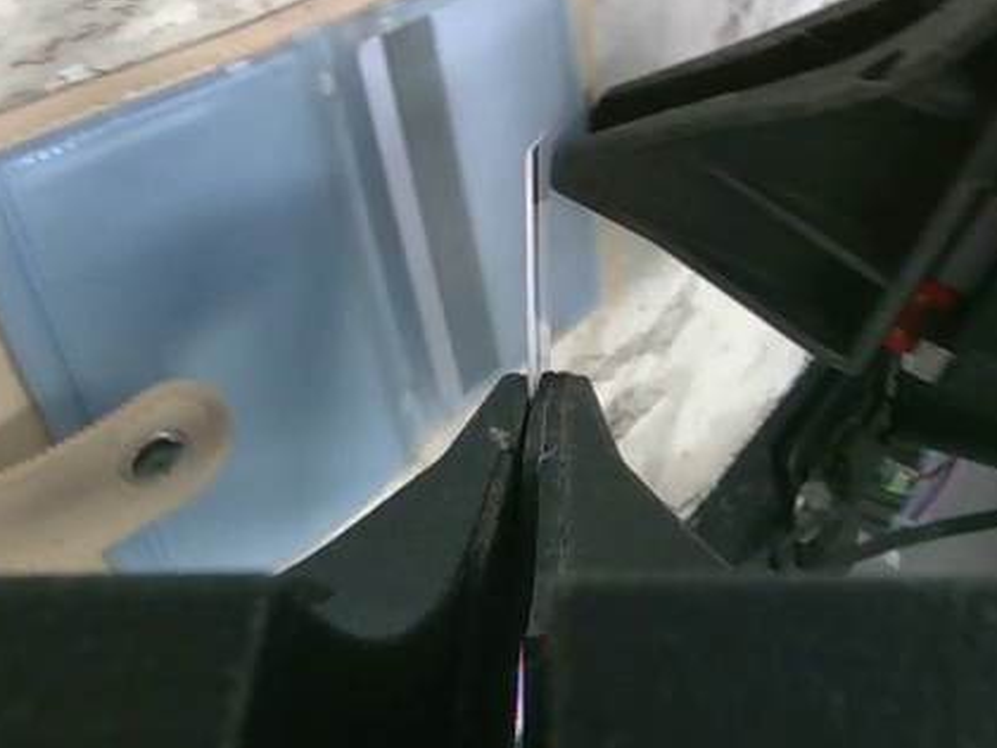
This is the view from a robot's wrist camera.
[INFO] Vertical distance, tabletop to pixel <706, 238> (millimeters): 46
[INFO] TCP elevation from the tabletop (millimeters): 72
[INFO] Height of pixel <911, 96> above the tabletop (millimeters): 92
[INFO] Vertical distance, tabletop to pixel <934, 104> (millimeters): 96
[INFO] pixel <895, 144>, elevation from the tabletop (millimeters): 87
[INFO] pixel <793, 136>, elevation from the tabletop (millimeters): 67
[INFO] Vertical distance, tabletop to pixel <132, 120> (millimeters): 0
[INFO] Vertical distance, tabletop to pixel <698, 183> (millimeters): 46
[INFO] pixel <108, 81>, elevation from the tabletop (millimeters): 0
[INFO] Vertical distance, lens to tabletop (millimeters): 163
